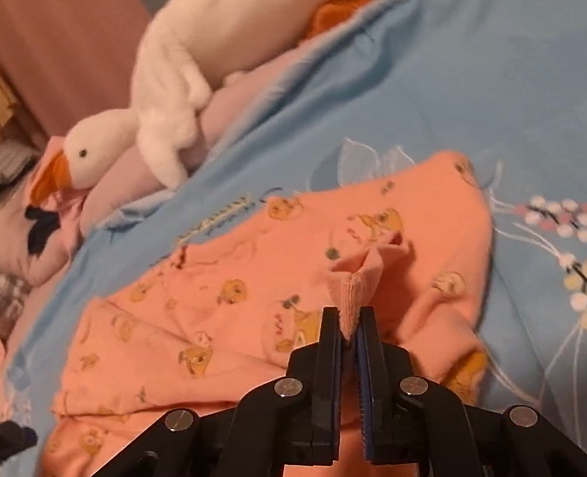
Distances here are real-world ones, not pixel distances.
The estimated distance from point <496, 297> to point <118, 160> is 0.563 metres.
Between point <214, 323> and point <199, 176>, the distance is 0.205 metres.
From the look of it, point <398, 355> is 0.091 metres from the camera.
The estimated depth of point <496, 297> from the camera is 0.112 metres.
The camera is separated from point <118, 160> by 0.523 metres.
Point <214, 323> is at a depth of 0.203 metres.
